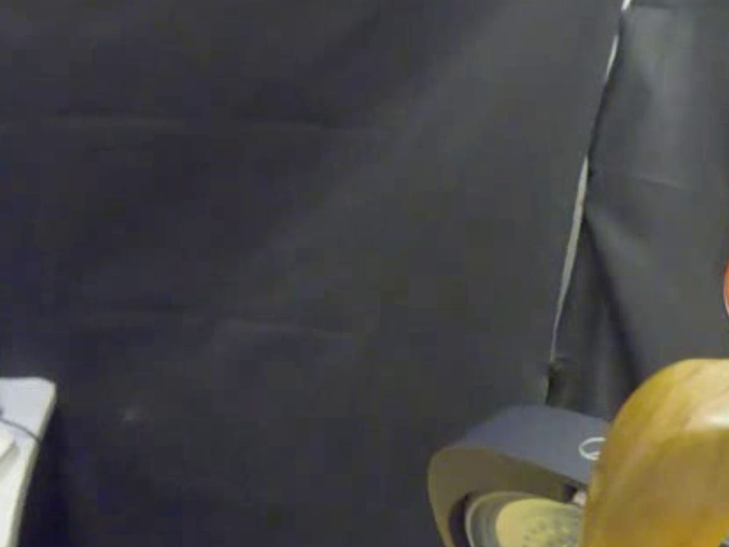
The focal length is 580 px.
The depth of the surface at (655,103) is 81.4 cm.
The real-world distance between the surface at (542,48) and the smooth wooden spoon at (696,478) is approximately 94.8 cm.
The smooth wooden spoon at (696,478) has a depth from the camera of 6.9 cm.
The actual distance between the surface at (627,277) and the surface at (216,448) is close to 86.3 cm.
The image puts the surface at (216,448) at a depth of 108.2 cm.
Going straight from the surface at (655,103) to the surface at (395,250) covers 51.1 cm.
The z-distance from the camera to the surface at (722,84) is 71.8 cm.
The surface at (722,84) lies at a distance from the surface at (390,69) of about 56.5 cm.
